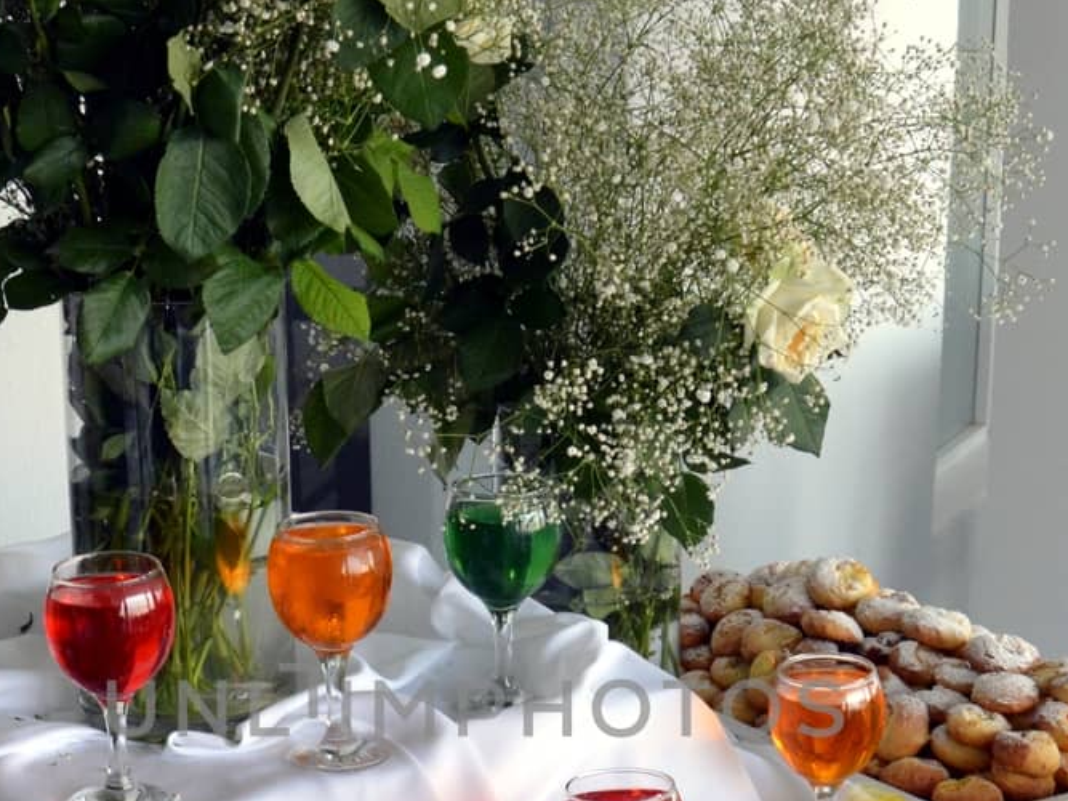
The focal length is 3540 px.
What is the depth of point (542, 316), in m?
2.063
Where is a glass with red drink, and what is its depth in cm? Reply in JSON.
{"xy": [111, 662], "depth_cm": 182.5}
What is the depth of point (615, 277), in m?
2.022
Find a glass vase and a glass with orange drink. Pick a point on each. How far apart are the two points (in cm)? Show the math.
Glass vase: pixel (186, 495), depth ≈ 192.2 cm
Glass with orange drink: pixel (332, 614), depth ≈ 190.2 cm
Gap across the image ≈ 10.3 cm
Depth gap = 192.2 - 190.2 = 2.0 cm
Total distance = √(gap across the image² + depth gap²) = √(10.3² + 2.0²) = 10.5 cm
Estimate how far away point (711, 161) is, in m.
2.009
